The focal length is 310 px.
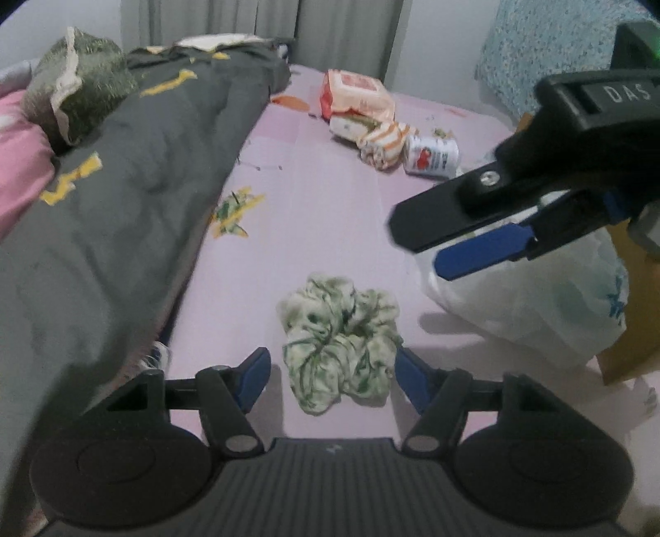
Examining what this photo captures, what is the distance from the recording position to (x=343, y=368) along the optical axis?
0.160 metres

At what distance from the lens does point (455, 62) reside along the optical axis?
1558 millimetres

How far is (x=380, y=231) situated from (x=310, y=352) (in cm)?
15.3

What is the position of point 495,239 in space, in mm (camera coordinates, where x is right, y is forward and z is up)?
(85, 143, 22)

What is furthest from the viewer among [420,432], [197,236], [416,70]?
[416,70]

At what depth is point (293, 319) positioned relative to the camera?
0.170 meters

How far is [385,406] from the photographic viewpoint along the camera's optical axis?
17.7cm

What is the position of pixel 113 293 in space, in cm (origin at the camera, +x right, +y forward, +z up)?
(-13.2, 15.0, -0.7)

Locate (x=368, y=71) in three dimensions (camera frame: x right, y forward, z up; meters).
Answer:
(0.268, 1.914, 1.579)

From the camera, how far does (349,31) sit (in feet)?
5.415

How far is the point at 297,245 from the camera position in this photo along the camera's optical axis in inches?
9.50

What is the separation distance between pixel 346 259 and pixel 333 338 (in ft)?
0.302

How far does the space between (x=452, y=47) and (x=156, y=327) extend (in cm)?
222.8

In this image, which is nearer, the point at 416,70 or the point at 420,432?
the point at 420,432

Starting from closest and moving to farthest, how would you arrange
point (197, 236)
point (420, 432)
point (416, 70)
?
1. point (420, 432)
2. point (197, 236)
3. point (416, 70)

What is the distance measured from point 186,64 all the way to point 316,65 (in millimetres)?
1937

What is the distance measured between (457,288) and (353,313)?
0.099 metres

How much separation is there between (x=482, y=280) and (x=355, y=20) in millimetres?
2290

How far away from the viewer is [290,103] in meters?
0.427

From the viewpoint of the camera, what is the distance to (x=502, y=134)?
1.906 feet

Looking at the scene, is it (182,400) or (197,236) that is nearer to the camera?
(182,400)

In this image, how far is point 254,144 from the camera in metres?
0.324

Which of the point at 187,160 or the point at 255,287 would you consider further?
the point at 187,160
